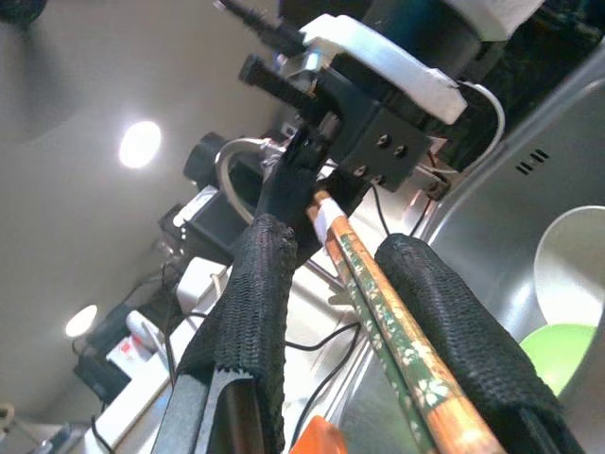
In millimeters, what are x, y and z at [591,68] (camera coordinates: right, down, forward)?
(349, -192, 456)

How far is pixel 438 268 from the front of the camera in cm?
8.0

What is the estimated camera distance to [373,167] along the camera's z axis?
163 millimetres

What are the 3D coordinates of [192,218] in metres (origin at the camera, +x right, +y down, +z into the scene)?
(-0.226, -0.016, 0.756)

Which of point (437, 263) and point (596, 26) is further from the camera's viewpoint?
point (596, 26)

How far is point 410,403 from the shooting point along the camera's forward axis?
61mm

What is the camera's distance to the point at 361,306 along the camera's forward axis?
86 millimetres

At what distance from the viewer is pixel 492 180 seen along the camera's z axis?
0.571 meters

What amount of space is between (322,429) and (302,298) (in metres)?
0.371

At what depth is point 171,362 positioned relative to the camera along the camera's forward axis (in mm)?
501

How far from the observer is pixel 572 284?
44.4cm

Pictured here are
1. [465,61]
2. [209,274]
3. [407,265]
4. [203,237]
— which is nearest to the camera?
[407,265]

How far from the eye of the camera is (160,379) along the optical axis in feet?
1.694

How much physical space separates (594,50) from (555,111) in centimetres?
8.6

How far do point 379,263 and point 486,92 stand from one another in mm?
554

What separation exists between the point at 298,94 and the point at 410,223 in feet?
2.113

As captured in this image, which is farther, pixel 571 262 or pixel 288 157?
pixel 571 262

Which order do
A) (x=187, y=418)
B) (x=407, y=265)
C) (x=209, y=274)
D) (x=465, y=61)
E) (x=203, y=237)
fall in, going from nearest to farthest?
(x=187, y=418), (x=407, y=265), (x=465, y=61), (x=209, y=274), (x=203, y=237)

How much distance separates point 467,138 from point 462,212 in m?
0.128

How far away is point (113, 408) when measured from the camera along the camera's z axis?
19.19 inches

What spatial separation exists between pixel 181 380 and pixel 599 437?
0.166m

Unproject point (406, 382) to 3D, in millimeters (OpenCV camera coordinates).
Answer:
(17, 26, 62)

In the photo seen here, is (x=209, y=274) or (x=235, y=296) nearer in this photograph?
(x=235, y=296)
